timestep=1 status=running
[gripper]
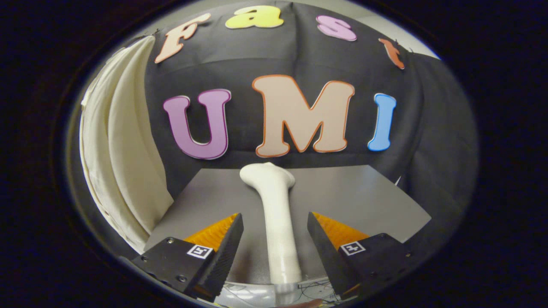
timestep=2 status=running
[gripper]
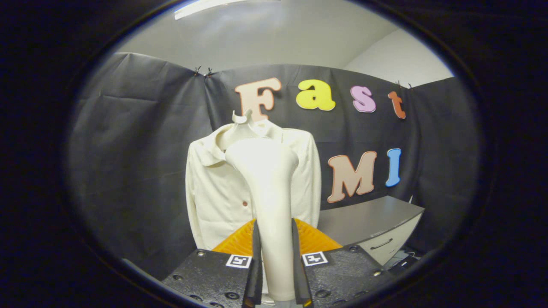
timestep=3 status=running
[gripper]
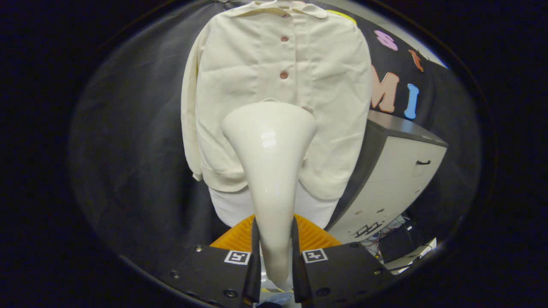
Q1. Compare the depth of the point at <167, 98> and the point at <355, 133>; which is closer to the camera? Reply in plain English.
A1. The point at <355, 133> is nearer.

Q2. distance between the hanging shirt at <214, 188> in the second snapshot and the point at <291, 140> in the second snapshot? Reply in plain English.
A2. About 0.262m apart.

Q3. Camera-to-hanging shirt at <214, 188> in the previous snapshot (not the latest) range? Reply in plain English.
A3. 0.355m, roughly.

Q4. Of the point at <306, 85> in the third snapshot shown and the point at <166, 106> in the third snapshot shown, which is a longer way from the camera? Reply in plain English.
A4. The point at <166, 106> in the third snapshot shown is deeper.

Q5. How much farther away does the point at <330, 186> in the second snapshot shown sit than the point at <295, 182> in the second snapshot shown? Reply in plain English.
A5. Something like 0.370m.

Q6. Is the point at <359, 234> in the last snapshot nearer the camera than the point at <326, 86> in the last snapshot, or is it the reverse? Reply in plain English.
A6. The point at <326, 86> in the last snapshot is nearer the lens.

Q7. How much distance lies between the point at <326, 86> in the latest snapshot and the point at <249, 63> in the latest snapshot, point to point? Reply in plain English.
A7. Approximately 0.147m.

